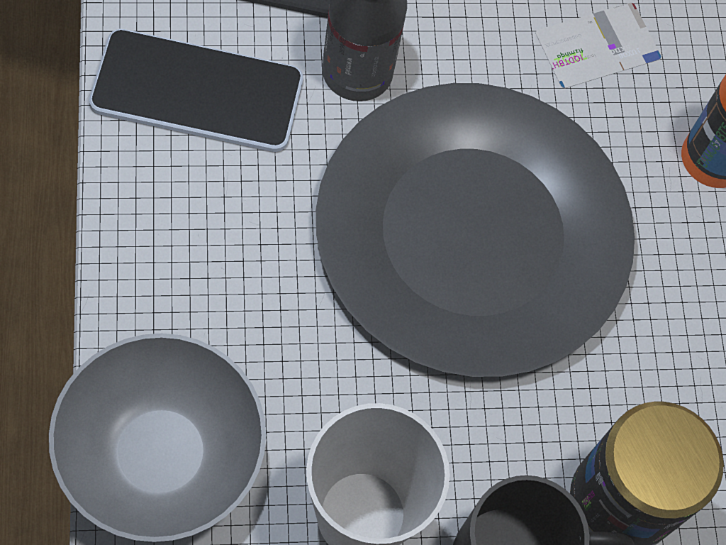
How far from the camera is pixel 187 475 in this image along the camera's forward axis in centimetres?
98.0

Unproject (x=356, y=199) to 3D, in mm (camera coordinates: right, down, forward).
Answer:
(-5, -52, 1061)

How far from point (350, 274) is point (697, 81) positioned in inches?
12.70

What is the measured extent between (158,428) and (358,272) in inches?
6.97

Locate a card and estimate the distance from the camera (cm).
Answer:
[598, 45], 114.1 cm

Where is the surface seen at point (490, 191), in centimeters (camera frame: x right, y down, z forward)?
(9.3, -5.9, 108.1)

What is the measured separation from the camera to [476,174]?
1.085 meters

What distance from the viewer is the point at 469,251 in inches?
41.77

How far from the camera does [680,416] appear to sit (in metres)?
0.914

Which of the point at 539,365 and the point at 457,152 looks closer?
the point at 539,365

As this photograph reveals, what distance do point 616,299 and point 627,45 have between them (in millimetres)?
221

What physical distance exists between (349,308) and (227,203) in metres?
0.122

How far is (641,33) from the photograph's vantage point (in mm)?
1149

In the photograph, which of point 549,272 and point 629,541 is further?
point 549,272

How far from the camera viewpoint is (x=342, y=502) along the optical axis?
0.982 meters

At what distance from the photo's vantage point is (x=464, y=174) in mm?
1084

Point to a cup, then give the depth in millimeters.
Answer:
(376, 475), 990 millimeters

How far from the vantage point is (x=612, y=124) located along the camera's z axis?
1.116m

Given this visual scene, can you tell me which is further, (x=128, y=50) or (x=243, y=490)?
(x=128, y=50)
